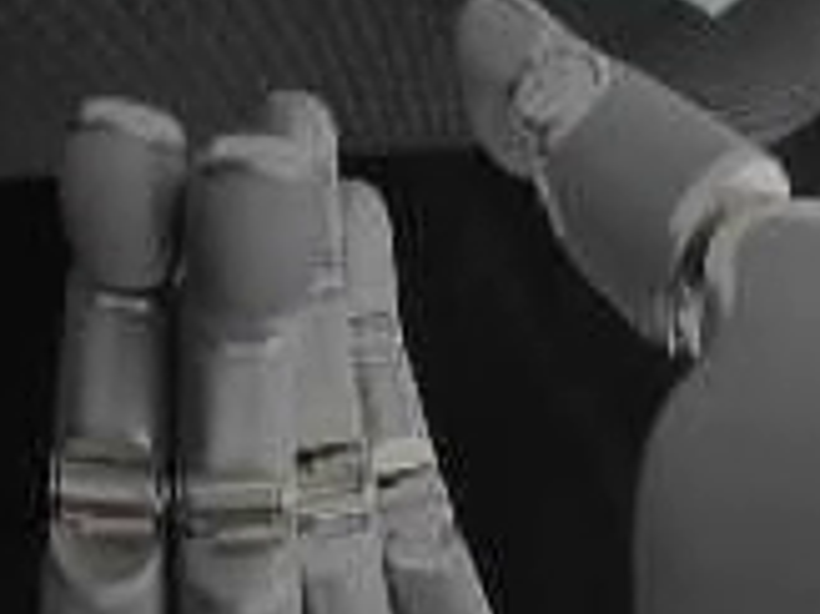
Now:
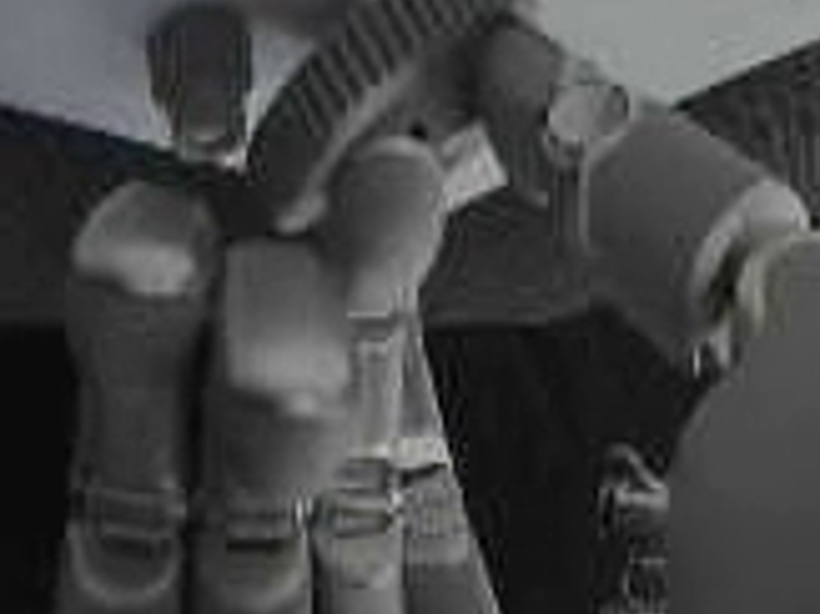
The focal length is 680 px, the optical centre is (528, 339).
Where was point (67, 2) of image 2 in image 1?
out of view
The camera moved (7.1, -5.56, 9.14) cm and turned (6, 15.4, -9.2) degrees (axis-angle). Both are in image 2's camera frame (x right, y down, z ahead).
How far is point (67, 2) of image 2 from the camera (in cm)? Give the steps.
In image 1: out of view, so can't triangulate
Depth ≈ 10.4 cm
